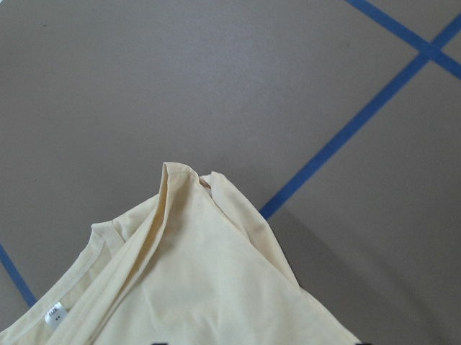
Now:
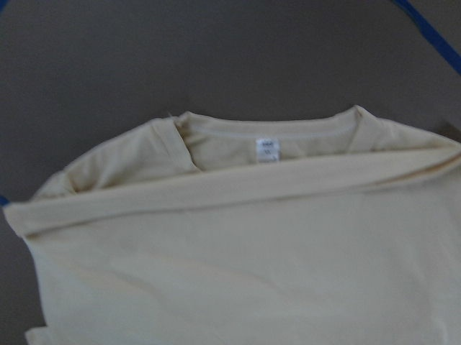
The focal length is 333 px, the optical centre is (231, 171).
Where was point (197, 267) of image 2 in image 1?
out of view
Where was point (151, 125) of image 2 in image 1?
out of view
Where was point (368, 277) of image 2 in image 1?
out of view
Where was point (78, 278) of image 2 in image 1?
out of view
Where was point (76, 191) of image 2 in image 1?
out of view
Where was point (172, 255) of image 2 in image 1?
out of view
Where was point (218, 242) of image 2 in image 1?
out of view
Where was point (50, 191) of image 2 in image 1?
out of view
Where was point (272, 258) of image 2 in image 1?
out of view
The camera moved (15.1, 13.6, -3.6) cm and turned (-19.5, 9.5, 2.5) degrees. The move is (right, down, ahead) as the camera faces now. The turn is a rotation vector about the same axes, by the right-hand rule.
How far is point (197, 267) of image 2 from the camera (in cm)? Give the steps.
In image 1: out of view, so can't triangulate
Depth ~ 32.8 cm
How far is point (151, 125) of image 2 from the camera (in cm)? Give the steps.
In image 1: out of view, so can't triangulate
Depth ~ 31.3 cm
